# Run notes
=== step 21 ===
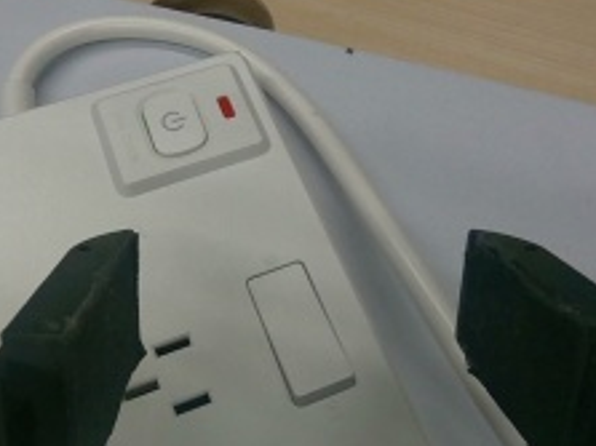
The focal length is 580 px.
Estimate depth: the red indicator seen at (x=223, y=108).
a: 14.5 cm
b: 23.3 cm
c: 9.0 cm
a
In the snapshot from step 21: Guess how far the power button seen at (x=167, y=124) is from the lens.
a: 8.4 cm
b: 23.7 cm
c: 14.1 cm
c
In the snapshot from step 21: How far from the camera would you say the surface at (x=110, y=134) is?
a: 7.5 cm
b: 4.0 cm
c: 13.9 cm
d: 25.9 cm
c
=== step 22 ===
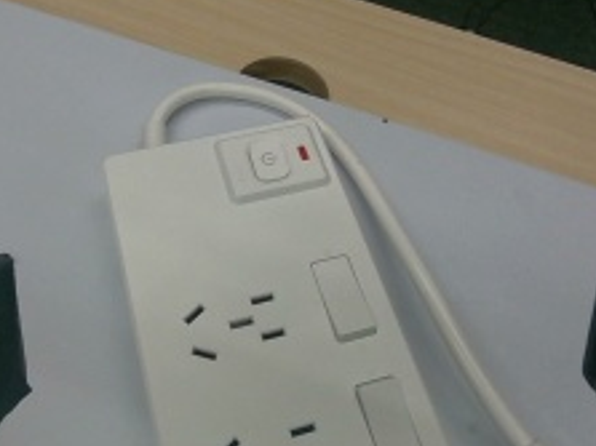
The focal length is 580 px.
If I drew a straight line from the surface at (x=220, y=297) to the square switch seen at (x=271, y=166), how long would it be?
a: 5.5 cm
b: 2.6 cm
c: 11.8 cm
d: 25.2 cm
a
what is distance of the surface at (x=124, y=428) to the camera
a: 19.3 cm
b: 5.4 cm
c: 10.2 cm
a
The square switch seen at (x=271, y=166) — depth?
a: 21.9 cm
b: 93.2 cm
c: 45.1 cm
a
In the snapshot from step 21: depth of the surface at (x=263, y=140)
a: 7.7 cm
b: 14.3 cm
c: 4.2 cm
b
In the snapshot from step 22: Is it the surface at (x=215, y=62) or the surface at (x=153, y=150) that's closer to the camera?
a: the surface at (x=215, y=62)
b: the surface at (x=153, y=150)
b
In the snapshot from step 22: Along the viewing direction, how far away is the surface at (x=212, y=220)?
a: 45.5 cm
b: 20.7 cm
b
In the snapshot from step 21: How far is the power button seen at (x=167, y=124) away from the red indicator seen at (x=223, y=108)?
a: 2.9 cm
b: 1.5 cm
b
